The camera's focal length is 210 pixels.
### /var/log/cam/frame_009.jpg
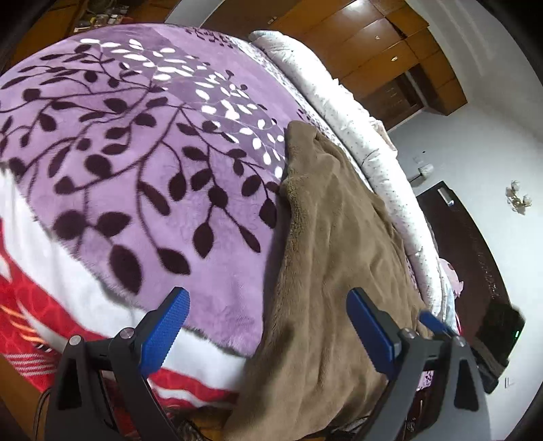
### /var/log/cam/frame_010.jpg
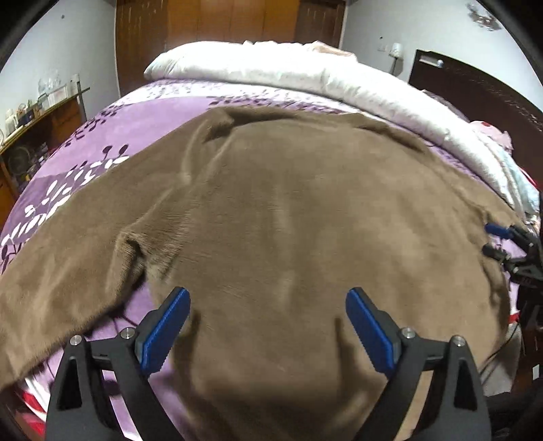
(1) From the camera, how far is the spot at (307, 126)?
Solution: 0.31 m.
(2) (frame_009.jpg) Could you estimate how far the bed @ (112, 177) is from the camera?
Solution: 0.10 m.
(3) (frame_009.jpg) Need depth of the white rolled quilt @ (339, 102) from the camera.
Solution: 0.67 m.
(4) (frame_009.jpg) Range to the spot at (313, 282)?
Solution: 0.20 m.
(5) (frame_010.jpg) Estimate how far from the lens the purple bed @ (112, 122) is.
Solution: 0.31 m.
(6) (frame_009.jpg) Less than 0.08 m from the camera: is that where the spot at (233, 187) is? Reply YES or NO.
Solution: NO.
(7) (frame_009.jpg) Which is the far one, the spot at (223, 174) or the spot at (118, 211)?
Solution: The spot at (223, 174).
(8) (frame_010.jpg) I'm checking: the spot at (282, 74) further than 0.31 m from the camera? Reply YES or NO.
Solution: YES.
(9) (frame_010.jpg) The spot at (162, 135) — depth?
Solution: 0.28 m.
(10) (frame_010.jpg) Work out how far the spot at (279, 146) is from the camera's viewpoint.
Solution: 0.25 m.
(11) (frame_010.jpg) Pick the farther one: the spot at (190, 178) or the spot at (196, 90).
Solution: The spot at (196, 90).
